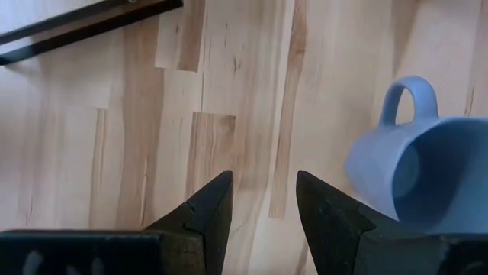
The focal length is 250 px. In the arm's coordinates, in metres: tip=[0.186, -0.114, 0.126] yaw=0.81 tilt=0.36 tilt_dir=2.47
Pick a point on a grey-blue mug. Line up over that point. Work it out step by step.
Grey-blue mug: at (417, 160)
Going straight down, the gripper lands at: (261, 159)
Error right in the image ≈ 0.149 m
Error up in the image ≈ 0.000 m
Image right, in the arm's axes = (cos(yaw), sin(yaw)) = (cos(0.81), sin(0.81)) = (0.689, 0.724)
Image up, in the arm's axes = (-sin(yaw), cos(yaw)) = (-0.724, 0.689)
Move = error right × image right + error up × image up = 0.149 × (0.689, 0.724) + 0.000 × (-0.724, 0.689) = (0.103, 0.108) m
Goal = tip + move = (0.186, -0.114) + (0.103, 0.108) = (0.289, -0.006) m
Distance to move = √(0.103² + 0.108²) = 0.149 m
Lined up before the move (within 0.02 m)? 0.149 ≥ 0.02, so no
